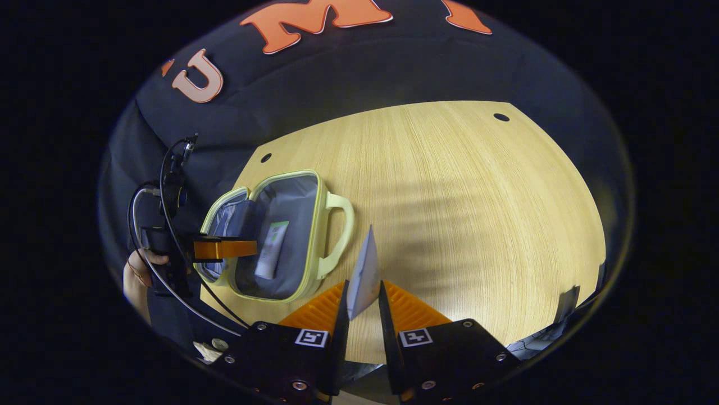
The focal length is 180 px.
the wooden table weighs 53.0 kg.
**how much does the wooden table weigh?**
the wooden table weighs 53.0 kg.

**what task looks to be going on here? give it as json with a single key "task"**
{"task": "packing items into a small case"}

**Report the depth value at the tube at (271, 247). No need to be exact. Say it as you would aloud.**
Thirty-four centimetres

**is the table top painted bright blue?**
no, it's light wood

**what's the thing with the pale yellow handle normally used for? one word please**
storage

